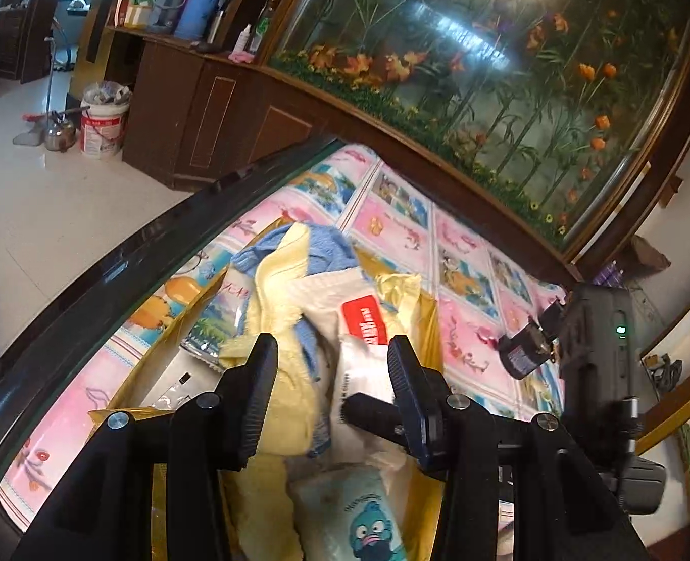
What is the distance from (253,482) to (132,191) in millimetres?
1593

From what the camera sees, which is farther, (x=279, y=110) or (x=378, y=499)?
(x=279, y=110)

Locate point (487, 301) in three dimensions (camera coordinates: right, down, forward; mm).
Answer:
(236, 36, 478)

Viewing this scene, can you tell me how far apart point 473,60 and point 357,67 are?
19.90 inches

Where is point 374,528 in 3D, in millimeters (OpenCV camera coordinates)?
(17, 127, 122)

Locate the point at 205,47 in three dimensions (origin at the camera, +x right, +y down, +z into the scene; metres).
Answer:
(-0.607, -1.029, 0.989)

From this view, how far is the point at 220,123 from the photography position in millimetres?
1261

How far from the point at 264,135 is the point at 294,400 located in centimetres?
142.4

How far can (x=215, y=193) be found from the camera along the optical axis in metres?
0.328

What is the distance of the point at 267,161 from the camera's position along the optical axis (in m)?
0.443

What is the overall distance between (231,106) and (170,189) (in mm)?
524

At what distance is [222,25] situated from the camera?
0.996 meters

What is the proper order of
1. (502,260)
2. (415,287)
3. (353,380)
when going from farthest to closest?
1. (502,260)
2. (415,287)
3. (353,380)

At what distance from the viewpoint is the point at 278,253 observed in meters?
0.188

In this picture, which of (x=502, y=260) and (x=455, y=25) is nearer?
(x=502, y=260)

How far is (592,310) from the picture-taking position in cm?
10.8

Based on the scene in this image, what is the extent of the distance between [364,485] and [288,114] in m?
1.402

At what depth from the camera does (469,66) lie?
3.336 feet

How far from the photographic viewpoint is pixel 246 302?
0.197 meters

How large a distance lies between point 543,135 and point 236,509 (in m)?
1.605

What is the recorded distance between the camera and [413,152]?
1227 mm

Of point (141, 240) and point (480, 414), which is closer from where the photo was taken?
point (480, 414)

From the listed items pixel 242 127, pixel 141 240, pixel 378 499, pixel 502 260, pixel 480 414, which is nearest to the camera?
pixel 480 414
